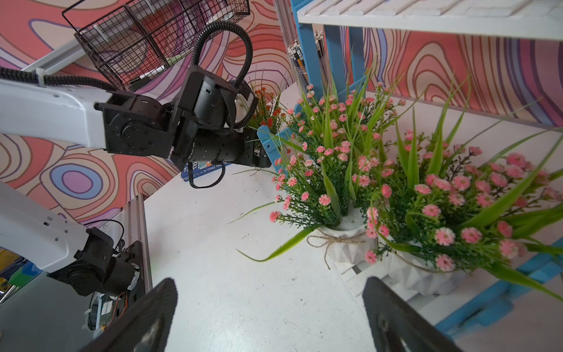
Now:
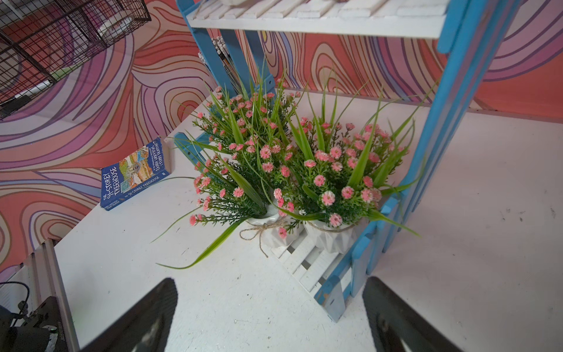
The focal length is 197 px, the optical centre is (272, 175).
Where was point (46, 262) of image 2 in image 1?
[137, 212]
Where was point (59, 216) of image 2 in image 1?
[150, 177]
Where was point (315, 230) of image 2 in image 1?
[399, 261]
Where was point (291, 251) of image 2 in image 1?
[357, 271]
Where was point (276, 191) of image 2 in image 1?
[371, 210]
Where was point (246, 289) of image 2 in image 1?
[300, 294]
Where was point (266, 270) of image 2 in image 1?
[324, 281]
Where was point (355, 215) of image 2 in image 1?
[469, 263]
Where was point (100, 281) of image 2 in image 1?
[174, 241]
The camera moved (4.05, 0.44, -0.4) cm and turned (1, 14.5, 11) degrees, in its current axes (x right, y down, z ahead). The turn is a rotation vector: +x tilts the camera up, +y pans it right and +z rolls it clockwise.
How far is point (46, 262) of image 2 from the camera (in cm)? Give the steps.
Match in image 1: (137, 212)
Lens distortion: small, but non-square pixels can throw off triangulation
Depth ≈ 50.7 cm
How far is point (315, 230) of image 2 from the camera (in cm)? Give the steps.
Match in image 1: (399, 261)
Lens distortion: small, but non-square pixels can throw off triangulation
Depth ≈ 24.9 cm
